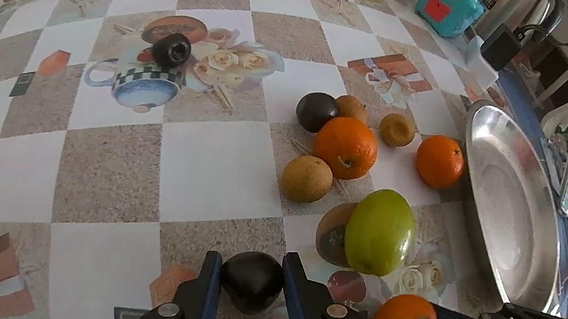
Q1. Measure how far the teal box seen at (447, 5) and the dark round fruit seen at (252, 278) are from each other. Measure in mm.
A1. 433

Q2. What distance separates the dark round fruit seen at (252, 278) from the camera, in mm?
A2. 110

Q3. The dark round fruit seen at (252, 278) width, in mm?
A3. 26

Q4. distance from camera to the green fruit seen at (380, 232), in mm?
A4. 122

